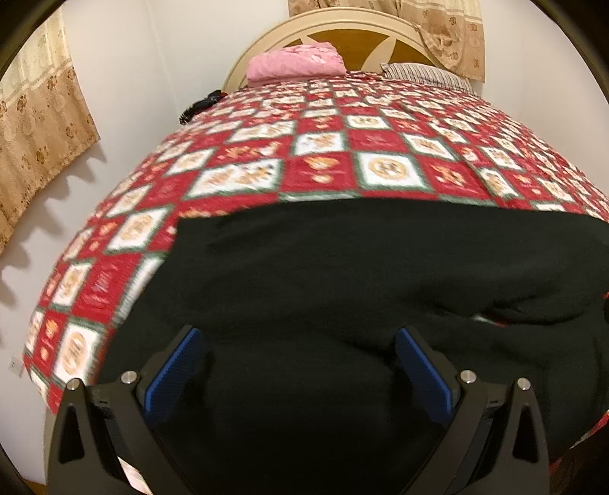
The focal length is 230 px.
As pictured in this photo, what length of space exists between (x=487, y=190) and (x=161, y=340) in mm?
391

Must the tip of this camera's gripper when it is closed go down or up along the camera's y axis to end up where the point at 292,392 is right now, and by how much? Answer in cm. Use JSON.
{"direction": "down", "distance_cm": 3.3}

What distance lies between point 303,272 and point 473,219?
0.595ft

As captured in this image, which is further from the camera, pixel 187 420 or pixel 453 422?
pixel 187 420

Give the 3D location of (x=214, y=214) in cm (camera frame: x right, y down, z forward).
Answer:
(-9.8, -5.3, 26.0)

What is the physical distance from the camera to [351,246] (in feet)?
0.583

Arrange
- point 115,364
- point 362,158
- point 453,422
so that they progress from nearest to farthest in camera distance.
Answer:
point 453,422 → point 115,364 → point 362,158

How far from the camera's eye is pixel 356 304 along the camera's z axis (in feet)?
0.442

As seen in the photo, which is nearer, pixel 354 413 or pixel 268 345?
pixel 354 413

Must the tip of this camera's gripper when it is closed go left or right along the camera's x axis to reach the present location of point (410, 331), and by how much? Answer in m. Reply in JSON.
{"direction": "right", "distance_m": 0.054}

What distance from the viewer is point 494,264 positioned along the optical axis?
13.8cm

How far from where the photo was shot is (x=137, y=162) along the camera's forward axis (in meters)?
1.203

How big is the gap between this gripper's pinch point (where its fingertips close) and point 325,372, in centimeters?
3.4

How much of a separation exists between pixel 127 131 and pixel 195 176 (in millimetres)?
1376

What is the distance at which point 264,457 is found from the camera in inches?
3.32

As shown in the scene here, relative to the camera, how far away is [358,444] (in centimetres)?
8.3

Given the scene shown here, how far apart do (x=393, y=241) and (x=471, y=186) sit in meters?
0.189

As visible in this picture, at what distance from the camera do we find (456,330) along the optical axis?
11.1cm

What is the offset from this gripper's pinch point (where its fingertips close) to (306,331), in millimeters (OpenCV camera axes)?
(5, 8, 3)

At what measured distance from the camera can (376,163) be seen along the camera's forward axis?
28.1 cm

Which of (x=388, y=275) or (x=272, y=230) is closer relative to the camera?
(x=388, y=275)

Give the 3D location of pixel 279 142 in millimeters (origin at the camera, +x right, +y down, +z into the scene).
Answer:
(-32, -204, 369)

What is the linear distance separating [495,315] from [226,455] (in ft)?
0.621

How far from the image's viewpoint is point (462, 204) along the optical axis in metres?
0.204

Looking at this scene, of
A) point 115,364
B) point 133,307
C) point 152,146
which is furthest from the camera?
point 152,146

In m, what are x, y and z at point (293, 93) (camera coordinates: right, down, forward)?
(-0.016, -0.635, 0.730)

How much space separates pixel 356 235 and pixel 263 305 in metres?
0.094
